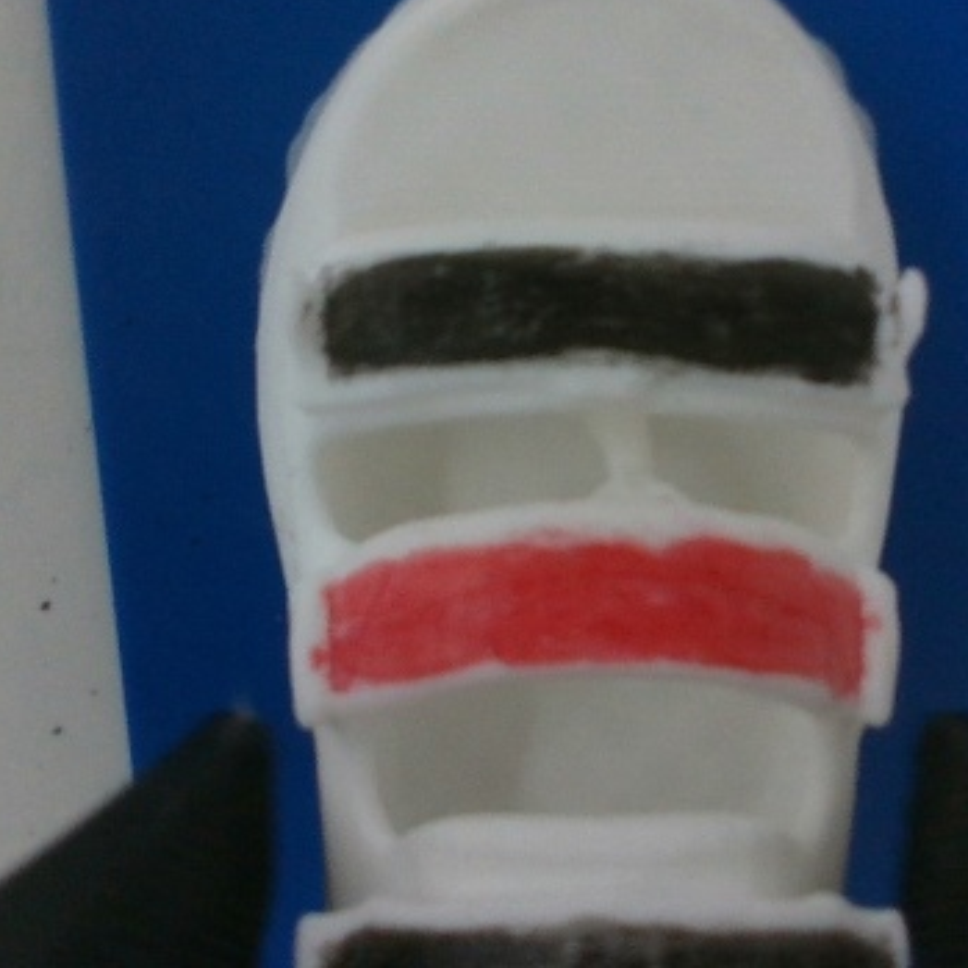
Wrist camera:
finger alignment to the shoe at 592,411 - 0.1 inches to the left / 1.7 inches up
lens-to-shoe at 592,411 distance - 3.6 inches
